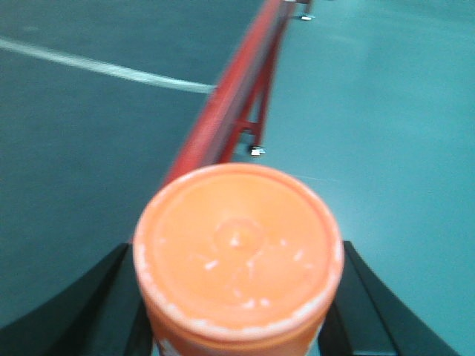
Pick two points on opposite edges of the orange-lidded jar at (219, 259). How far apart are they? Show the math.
Physical size: about 5.0 cm
Edge pixels: (133, 259), (344, 259)
Apparent size = 344 - 133 = 211 px
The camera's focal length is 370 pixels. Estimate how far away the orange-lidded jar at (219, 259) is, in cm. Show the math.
Distance from the camera = focal length * physical size / apparent size = 370 * 5.0 / 211 = 8.8 cm
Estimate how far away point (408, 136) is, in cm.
200.3
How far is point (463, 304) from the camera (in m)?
1.44
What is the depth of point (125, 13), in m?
0.81
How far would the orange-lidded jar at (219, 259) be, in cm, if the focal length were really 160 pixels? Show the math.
Distance from the camera = focal length * physical size / apparent size = 160 * 5.0 / 211 = 3.8 cm
